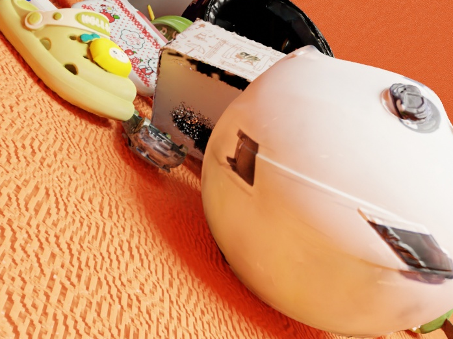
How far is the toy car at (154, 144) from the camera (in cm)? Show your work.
Edge pixels: (122, 121), (179, 165)
Physical size ≈ 7.1 cm
Apparent size = √((179 − 122)² + (165 − 121)²) = 72 px
Focal length ≈ 600 px
Distance from the camera = focal length × physical size / apparent size = 600 × 7.1 / 72 = 59.2 cm
